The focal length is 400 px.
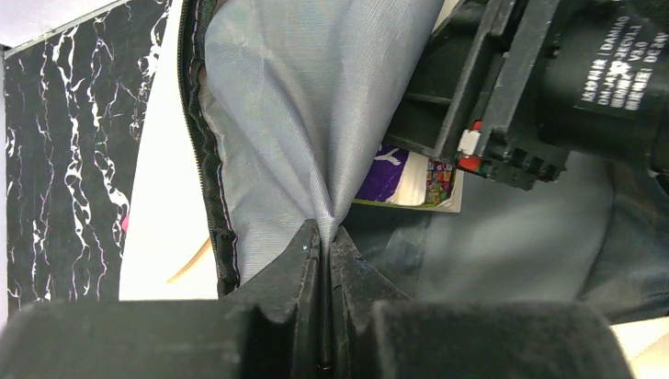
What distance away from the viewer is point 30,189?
0.470 m

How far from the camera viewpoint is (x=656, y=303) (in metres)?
0.204

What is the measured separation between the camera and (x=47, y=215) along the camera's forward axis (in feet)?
1.496

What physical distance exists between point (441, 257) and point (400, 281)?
0.112 ft

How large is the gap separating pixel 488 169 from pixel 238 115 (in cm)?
10.9

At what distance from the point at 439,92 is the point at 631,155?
3.00 inches

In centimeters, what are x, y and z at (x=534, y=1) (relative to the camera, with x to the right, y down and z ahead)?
(7.2, -6.7, 14.0)

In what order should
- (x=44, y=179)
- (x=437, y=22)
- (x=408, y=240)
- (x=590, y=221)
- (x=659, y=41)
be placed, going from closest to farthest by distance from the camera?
(x=659, y=41) < (x=437, y=22) < (x=590, y=221) < (x=408, y=240) < (x=44, y=179)

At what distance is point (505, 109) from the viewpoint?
14.3 cm

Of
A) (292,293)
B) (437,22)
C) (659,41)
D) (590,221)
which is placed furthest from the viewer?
(590,221)

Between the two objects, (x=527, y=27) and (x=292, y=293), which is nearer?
(x=292, y=293)

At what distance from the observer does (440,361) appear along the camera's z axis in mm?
31

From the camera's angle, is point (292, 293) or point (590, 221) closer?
point (292, 293)

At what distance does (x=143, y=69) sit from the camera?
0.437 metres

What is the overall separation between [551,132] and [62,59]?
0.554 metres

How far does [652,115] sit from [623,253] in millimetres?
135

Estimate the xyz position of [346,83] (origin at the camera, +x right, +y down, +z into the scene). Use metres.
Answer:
(0.005, -0.041, 0.154)

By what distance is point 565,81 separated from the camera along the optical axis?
140mm

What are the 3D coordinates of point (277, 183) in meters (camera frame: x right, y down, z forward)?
(-0.024, -0.003, 0.170)

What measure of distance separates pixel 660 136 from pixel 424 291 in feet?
0.602

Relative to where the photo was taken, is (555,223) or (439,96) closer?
(439,96)

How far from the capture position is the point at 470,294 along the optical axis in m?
0.269

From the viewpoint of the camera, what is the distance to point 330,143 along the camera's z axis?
0.150m
